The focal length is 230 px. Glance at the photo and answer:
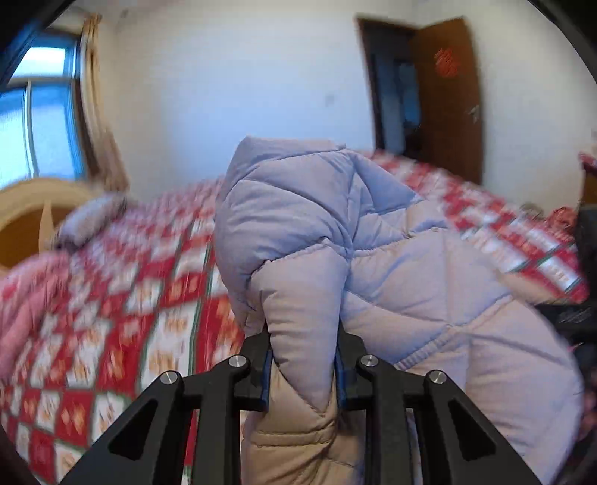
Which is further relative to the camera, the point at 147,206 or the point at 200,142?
the point at 200,142

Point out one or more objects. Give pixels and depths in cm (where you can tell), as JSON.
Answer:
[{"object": "red patterned bed quilt", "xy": [149, 299], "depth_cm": 36.1}, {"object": "brown door", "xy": [447, 97], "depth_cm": 156.5}, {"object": "pink blanket", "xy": [26, 299]}, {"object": "wooden headboard", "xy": [30, 213]}, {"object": "folded quilted puffer jacket", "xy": [410, 269]}, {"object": "striped pillow", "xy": [89, 220]}]

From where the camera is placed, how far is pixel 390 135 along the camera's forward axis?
11.562 ft

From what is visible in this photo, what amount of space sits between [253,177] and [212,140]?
6.842ft

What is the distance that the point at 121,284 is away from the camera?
408 millimetres

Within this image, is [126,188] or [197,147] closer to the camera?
[126,188]

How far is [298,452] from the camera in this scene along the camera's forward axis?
0.227ft

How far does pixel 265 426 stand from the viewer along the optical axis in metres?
0.075

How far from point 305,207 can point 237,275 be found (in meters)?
0.049

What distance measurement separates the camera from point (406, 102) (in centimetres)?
320.1

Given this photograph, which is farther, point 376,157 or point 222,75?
point 222,75

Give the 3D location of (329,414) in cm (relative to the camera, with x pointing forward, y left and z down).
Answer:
(7.6, -1.1, 6.3)

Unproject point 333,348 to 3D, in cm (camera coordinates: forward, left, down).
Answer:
(8.8, -1.4, 3.8)

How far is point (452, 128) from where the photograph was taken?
172.1cm

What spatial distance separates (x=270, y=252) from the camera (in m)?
0.106

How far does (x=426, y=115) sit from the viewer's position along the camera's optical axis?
79.35 inches

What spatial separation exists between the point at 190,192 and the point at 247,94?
122.3 cm

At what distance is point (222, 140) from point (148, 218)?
4.265ft
